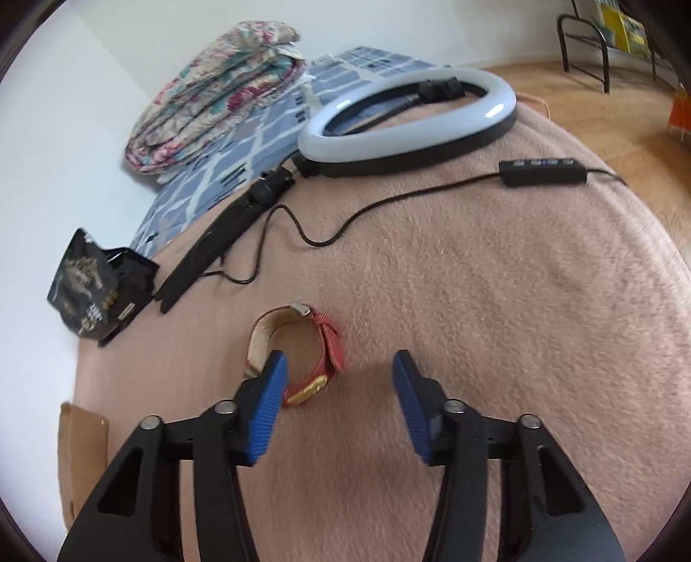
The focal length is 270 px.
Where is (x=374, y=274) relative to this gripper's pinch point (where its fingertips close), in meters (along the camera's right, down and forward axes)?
(0.019, -0.044, 0.027)

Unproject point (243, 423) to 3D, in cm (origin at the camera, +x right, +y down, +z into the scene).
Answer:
(-3.0, 4.2, 7.0)

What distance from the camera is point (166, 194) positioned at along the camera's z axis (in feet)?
2.320

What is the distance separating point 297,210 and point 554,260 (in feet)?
0.662

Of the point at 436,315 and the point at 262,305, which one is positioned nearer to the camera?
the point at 436,315

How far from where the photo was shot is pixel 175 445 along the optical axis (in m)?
0.061

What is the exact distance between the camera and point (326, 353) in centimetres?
12.8

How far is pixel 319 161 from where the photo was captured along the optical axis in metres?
0.221

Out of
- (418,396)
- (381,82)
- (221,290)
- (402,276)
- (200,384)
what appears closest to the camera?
(418,396)

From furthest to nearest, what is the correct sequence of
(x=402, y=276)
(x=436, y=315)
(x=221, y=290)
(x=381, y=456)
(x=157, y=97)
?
1. (x=157, y=97)
2. (x=221, y=290)
3. (x=402, y=276)
4. (x=436, y=315)
5. (x=381, y=456)

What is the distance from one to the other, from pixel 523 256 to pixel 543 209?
4.0 centimetres

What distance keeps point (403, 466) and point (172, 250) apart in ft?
1.275

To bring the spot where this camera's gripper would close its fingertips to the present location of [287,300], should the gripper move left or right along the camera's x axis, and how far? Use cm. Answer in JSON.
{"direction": "left", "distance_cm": 3.7}

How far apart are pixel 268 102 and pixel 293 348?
0.846 meters

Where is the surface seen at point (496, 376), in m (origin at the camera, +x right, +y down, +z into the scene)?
(0.068, 0.039, 0.097)

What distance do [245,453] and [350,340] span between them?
88mm

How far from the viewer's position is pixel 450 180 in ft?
0.547

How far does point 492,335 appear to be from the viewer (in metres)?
0.107

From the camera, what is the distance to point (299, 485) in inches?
4.26

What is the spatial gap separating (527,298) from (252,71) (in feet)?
2.951

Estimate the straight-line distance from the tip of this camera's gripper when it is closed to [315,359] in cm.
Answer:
1.9

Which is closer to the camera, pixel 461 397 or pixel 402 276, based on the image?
pixel 461 397

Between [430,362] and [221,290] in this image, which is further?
[221,290]

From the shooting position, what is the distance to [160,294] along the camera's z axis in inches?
10.06

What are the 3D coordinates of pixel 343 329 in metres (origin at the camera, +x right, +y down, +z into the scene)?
(0.002, 0.023, 0.147)

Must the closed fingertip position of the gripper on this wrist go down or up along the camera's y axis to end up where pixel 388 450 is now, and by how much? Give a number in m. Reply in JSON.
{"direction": "down", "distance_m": 0.036}

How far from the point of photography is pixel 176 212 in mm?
475
